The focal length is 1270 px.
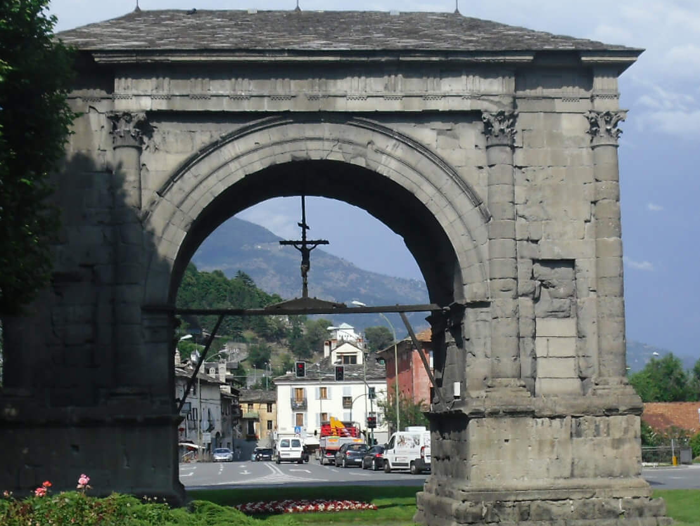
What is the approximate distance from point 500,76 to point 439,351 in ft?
21.6

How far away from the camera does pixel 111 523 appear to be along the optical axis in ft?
45.6

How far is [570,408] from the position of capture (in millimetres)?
24616

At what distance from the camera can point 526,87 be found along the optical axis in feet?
84.4

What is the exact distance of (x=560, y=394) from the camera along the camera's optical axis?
24823 millimetres

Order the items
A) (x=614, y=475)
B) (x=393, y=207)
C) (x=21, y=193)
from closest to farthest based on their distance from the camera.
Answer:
1. (x=21, y=193)
2. (x=614, y=475)
3. (x=393, y=207)

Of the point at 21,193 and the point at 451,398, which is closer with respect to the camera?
the point at 21,193

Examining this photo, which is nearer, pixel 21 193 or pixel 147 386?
pixel 21 193

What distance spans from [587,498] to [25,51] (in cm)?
1317

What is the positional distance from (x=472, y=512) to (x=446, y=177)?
6.62 metres

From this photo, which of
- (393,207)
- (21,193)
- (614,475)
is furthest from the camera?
(393,207)

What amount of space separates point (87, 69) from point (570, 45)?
9.71m

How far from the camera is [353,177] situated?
2727 centimetres

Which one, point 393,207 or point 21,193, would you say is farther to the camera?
point 393,207

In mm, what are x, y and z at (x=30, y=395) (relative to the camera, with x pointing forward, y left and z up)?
(24963, 6261, -2599)

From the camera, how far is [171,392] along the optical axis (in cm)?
2568

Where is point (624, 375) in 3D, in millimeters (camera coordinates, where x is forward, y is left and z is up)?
(25515, -5569, -2270)

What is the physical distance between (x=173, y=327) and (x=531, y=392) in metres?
7.39

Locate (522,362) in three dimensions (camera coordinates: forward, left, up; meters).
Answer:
(24.84, -3.41, -1.96)

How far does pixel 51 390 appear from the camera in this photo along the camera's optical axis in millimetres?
25018

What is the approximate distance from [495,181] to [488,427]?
16.0 feet

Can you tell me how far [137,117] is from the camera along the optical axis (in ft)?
82.5

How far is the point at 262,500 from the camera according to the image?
33.3 metres
